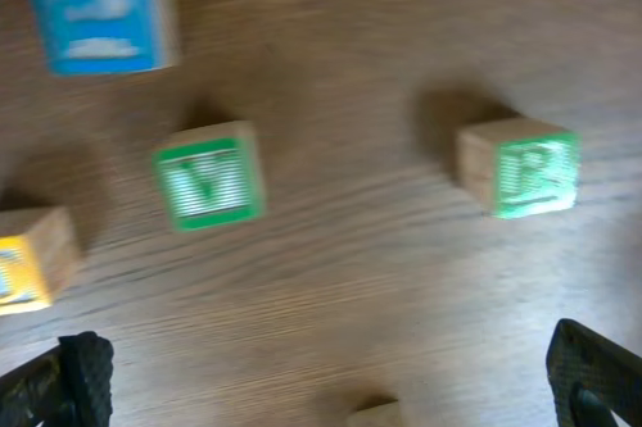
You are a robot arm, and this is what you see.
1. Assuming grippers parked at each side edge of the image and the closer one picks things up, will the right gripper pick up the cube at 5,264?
no
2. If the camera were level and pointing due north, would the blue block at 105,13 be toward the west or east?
west
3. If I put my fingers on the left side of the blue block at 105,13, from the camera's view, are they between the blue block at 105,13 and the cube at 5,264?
yes
